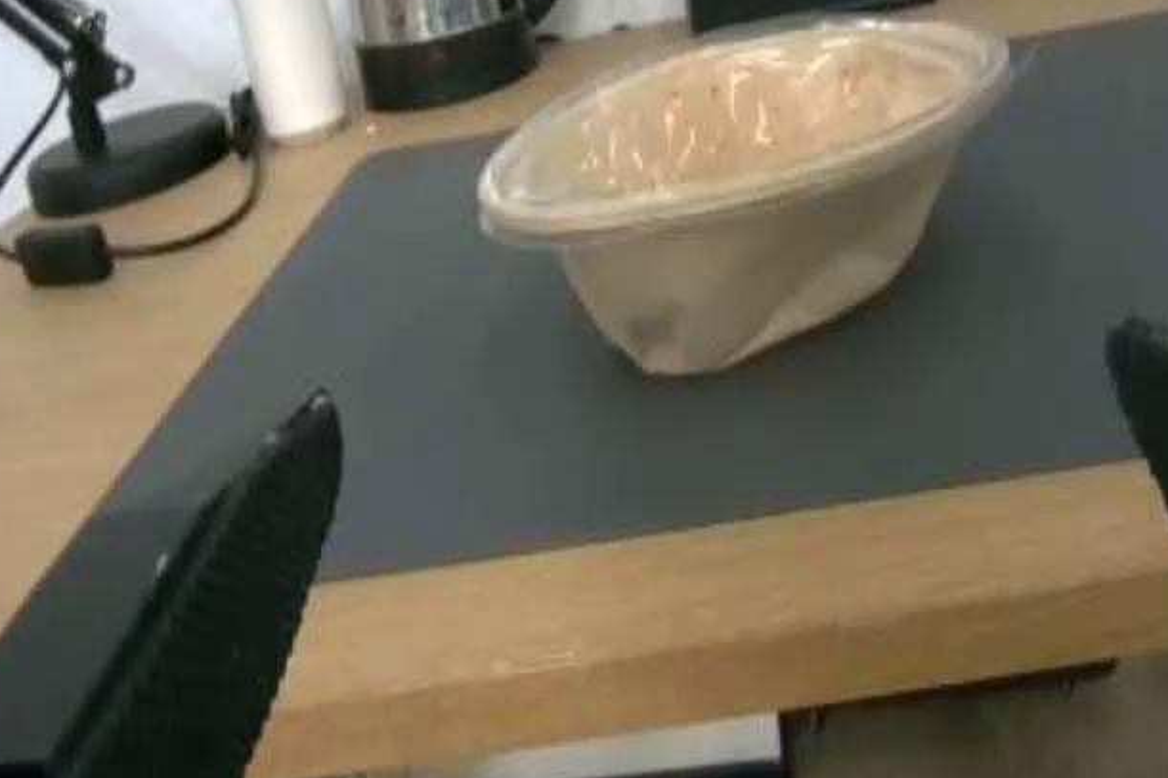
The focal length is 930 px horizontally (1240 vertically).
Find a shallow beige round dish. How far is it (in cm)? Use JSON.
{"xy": [729, 192], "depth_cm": 27.9}
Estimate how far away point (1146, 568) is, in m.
0.226
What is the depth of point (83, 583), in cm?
8.7
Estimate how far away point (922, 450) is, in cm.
28.3
